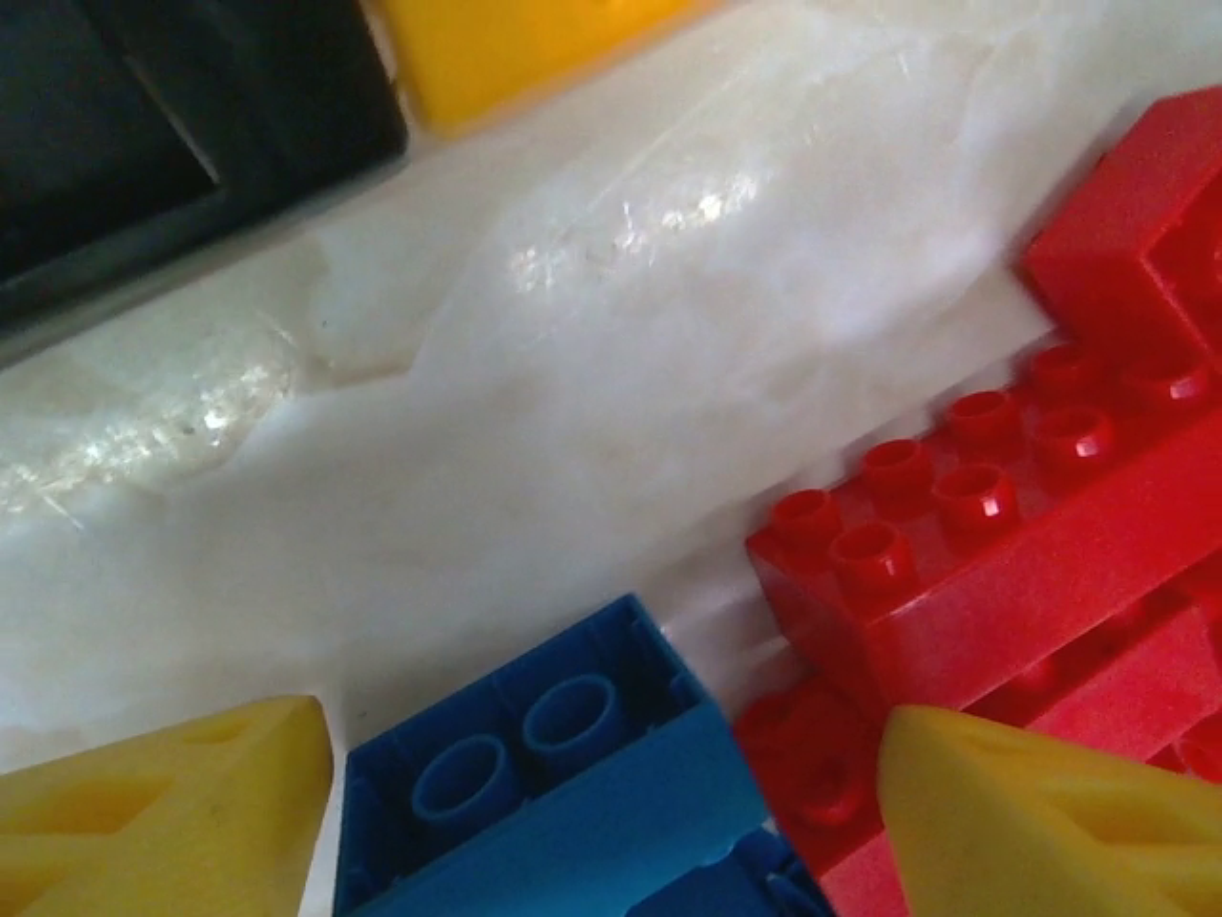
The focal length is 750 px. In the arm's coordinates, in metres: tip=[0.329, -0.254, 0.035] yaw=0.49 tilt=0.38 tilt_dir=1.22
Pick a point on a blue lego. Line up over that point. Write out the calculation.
Blue lego: pixel (579, 778)
Where the gripper would land: (604, 739)
Offset right in the image ≈ -0.006 m
Offset up in the image ≈ 0.002 m
Image right, in the arm's axes = (cos(yaw), sin(yaw)) = (cos(0.49), sin(0.49)) = (0.882, 0.471)
Image up, in the arm's axes = (-sin(yaw), cos(yaw)) = (-0.471, 0.882)
Move = offset right × image right + offset up × image up = -0.006 × (0.882, 0.471) + 0.002 × (-0.471, 0.882) = (-0.006, -0.001) m
Goal = tip + move = (0.329, -0.254) + (-0.006, -0.001) = (0.323, -0.255) m
Length of the move = √((-0.006)² + (-0.001)²) = 0.006 m
Already lined up (within 0.02 m)? 0.006 < 0.02, so yes
